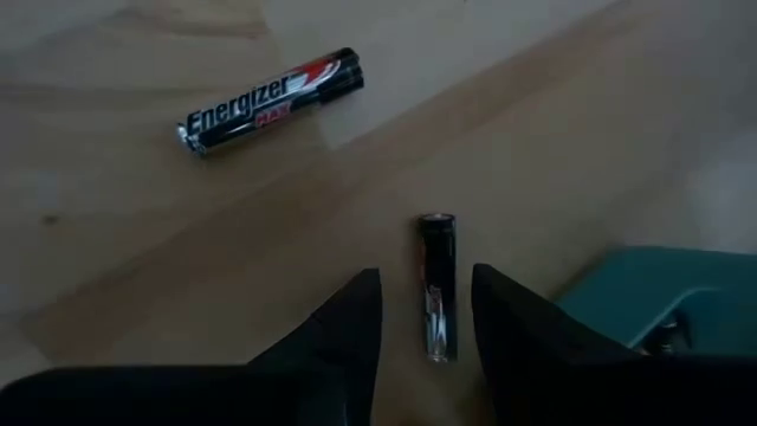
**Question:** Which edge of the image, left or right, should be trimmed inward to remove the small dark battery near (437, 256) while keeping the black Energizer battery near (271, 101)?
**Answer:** right

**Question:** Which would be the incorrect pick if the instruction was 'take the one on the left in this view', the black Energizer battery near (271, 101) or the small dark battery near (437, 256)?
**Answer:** the small dark battery

